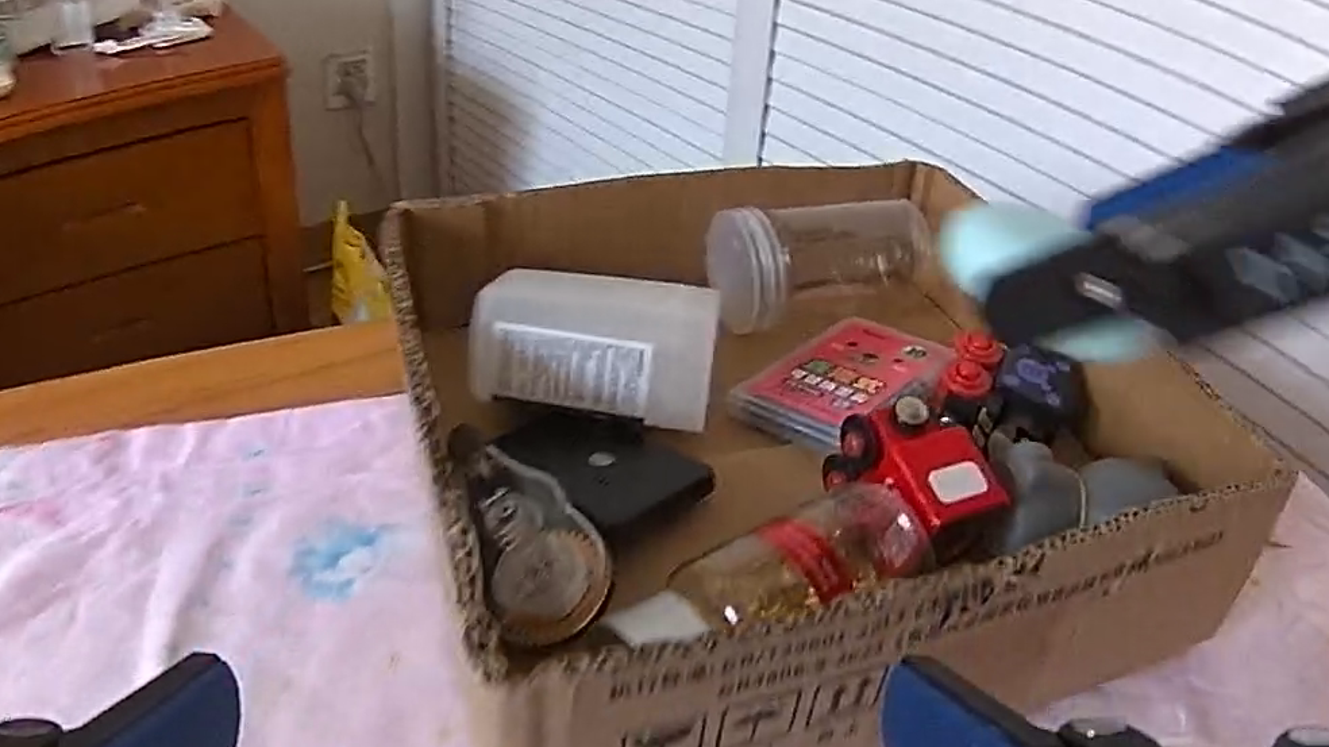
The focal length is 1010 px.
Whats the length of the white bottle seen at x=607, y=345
8.0 centimetres

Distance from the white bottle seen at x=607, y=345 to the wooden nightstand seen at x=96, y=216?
86.7 centimetres

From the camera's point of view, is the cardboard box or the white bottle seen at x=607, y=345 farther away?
The white bottle

